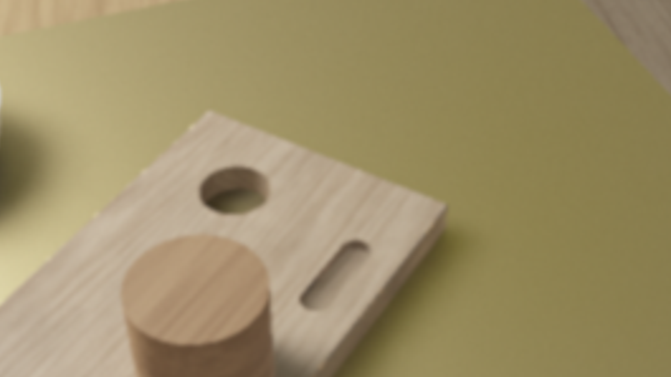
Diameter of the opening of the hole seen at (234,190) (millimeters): 25
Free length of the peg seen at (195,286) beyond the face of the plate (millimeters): 37
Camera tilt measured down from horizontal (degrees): 42
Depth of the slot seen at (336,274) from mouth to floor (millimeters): 4
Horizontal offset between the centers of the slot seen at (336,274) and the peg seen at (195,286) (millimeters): 55
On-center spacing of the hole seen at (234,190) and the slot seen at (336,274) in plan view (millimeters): 52
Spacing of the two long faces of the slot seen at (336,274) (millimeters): 10
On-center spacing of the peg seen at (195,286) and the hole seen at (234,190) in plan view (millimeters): 79
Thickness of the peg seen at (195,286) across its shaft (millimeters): 40
